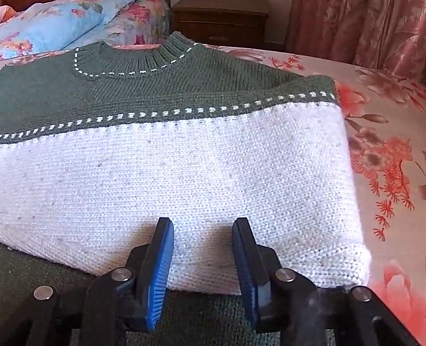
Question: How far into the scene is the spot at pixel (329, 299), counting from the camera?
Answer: 6.8 cm

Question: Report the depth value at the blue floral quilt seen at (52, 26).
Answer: 69.5 cm

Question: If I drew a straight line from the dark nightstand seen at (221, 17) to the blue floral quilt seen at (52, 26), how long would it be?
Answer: 76.4 cm

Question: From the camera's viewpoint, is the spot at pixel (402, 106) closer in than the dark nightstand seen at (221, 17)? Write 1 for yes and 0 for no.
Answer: 1

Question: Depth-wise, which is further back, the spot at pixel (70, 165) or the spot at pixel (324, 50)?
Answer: The spot at pixel (324, 50)

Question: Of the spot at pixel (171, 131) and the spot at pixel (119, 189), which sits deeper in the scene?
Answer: The spot at pixel (171, 131)

